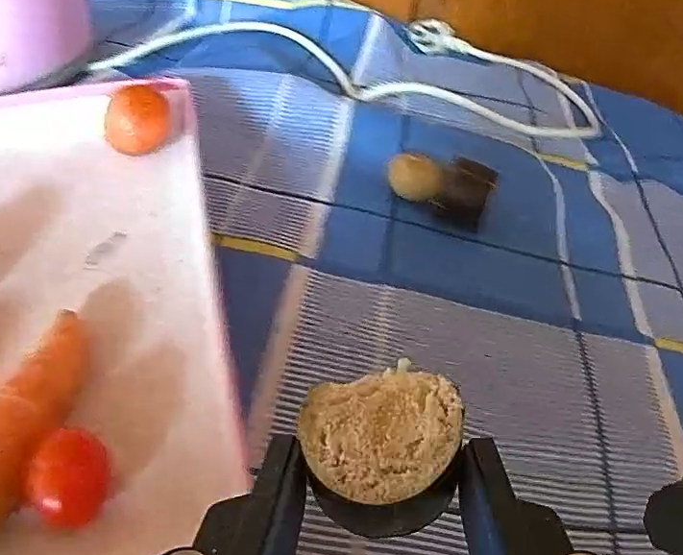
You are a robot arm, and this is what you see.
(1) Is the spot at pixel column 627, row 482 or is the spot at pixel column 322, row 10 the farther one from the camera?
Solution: the spot at pixel column 322, row 10
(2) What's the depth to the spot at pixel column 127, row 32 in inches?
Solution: 17.0 inches
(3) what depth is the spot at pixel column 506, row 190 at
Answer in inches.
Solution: 13.1 inches
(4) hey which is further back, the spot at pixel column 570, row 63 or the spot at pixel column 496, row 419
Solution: the spot at pixel column 570, row 63
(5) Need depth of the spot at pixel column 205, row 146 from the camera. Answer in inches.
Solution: 12.6 inches
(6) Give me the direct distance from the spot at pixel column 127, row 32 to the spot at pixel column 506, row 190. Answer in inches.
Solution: 12.9 inches
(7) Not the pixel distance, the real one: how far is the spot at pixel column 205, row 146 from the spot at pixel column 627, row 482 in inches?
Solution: 10.6 inches
